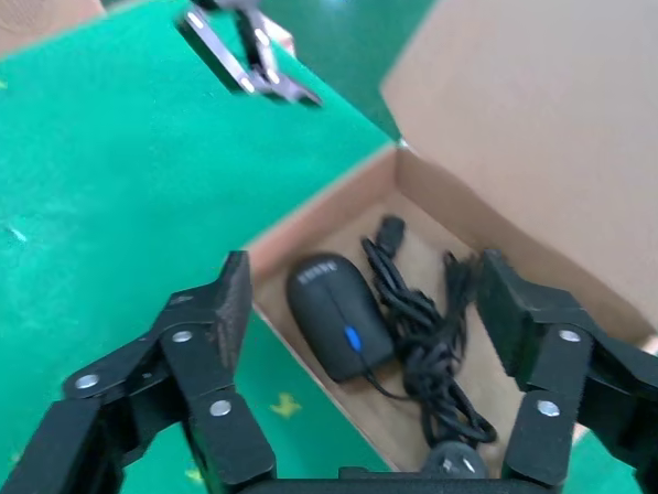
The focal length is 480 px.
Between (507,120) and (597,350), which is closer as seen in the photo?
(597,350)

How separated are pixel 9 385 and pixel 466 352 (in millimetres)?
344

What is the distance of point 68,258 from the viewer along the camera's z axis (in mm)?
426

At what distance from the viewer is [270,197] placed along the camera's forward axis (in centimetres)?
46.5

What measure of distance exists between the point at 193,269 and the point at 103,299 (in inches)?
3.01

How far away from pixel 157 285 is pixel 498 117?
301 millimetres

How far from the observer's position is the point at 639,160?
0.921ft

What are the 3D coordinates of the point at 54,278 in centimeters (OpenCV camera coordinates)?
(-23.6, 2.7, 41.4)

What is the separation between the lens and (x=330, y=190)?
1.307ft

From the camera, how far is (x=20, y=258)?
0.427 meters

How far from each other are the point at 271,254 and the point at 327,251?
0.054 metres

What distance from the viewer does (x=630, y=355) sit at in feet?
0.338

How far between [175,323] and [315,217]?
292mm

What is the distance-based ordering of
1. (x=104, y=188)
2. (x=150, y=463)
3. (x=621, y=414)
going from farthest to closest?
(x=104, y=188) → (x=150, y=463) → (x=621, y=414)

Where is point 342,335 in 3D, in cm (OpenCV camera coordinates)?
(0.9, 6.4, 34.4)

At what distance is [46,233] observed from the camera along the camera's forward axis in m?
0.444

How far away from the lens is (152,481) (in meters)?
0.316

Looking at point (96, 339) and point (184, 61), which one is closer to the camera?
point (96, 339)

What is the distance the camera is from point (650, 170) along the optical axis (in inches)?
10.96

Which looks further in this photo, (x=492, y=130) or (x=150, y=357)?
(x=492, y=130)

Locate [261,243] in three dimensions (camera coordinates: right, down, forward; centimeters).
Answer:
(-5.2, -0.3, 37.5)

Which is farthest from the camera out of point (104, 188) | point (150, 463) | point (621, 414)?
point (104, 188)

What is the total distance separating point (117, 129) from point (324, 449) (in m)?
0.408
